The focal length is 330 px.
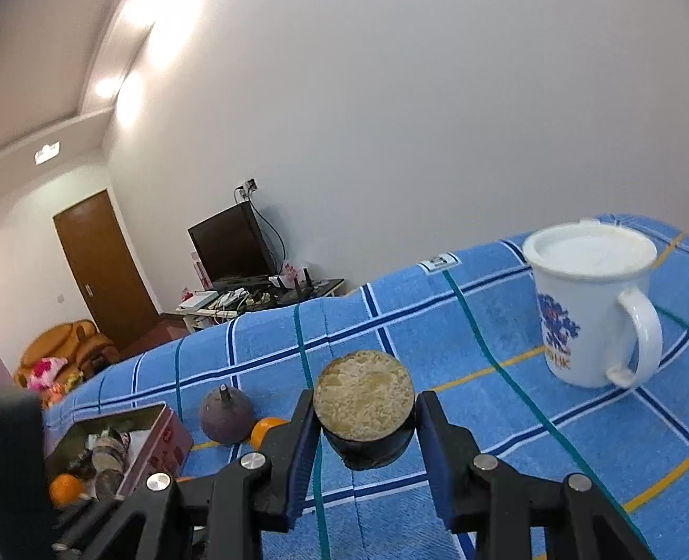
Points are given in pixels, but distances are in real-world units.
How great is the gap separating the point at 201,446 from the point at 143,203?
3444 millimetres

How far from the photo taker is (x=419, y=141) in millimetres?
1114

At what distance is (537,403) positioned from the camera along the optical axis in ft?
0.601

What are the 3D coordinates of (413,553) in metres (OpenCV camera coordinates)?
(0.033, 0.138, 0.118)

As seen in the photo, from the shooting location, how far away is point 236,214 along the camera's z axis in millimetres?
1736

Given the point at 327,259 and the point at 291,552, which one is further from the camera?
the point at 327,259

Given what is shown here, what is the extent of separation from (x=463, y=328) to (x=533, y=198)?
36.41 inches

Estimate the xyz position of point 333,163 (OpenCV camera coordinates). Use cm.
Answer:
(-5.3, -52.2, 138.4)

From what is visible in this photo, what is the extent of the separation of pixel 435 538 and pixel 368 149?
4.320 feet

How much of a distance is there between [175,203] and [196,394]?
8.566ft

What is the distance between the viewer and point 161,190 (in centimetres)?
250.7

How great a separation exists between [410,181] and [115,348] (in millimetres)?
3144

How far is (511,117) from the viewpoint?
0.870 m

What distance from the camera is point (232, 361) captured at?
312 mm

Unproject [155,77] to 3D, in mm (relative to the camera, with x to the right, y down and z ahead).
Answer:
(-1559, -1704, 1925)

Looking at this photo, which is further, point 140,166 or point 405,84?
point 140,166

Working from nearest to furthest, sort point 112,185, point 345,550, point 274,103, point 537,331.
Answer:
point 345,550, point 537,331, point 274,103, point 112,185

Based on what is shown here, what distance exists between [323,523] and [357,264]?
1422 millimetres

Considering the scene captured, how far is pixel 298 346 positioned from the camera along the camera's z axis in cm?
30.1

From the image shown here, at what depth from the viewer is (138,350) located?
10.629ft

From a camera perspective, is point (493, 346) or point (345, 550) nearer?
point (345, 550)

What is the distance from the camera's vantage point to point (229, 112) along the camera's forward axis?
1.619m

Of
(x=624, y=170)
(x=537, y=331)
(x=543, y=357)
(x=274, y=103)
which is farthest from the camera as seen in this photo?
(x=274, y=103)
